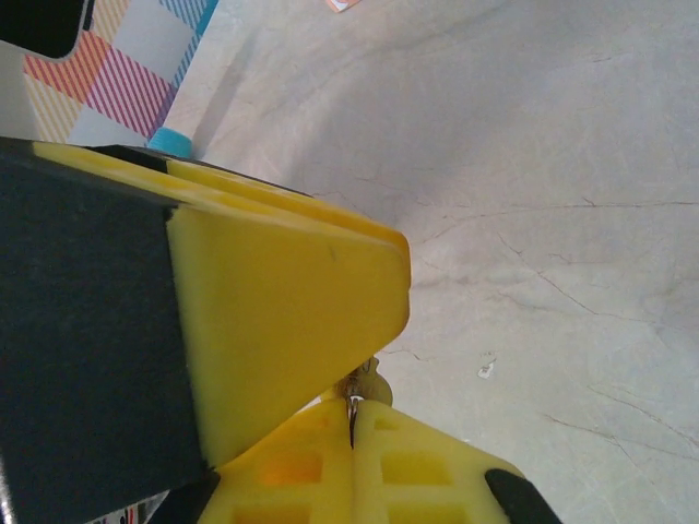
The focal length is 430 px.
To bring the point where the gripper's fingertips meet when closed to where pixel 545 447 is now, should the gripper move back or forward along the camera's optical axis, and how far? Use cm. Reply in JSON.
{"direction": "forward", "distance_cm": 9.0}

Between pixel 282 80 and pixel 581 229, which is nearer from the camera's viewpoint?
pixel 581 229

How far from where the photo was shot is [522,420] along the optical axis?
0.626 feet

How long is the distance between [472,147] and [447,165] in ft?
0.057

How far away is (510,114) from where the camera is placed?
241 mm

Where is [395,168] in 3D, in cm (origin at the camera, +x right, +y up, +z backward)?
(3.4, 6.2, -28.3)

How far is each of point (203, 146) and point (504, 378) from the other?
39.3 centimetres

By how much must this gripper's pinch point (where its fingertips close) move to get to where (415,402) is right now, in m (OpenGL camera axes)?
(0.036, -0.038, -0.133)

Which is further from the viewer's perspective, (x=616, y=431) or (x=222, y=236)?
(x=616, y=431)

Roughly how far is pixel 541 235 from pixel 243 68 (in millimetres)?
381

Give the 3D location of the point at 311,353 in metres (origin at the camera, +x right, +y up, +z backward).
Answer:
(-0.005, -0.013, -0.062)

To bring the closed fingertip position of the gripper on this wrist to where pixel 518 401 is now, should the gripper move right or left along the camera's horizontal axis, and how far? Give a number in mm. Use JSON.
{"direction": "right", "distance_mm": 78}

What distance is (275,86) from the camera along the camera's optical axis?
0.408m

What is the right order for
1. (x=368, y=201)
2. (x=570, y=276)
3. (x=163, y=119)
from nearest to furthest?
(x=570, y=276) < (x=368, y=201) < (x=163, y=119)

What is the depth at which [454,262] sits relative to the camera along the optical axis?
235 millimetres

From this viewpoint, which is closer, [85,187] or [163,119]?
[85,187]

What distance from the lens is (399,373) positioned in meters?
0.237

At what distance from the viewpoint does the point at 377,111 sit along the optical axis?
0.310m

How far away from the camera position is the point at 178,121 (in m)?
0.529

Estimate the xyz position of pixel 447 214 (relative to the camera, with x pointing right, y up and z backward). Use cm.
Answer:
(5.9, 2.8, -24.8)

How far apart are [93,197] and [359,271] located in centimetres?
3.7

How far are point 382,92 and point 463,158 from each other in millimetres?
97

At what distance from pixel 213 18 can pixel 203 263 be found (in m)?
0.622

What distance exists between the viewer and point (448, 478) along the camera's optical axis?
0.065m

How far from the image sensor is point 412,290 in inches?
9.73

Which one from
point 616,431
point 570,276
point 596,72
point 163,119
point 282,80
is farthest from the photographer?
point 163,119

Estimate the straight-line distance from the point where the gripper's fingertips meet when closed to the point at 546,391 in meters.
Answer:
0.132
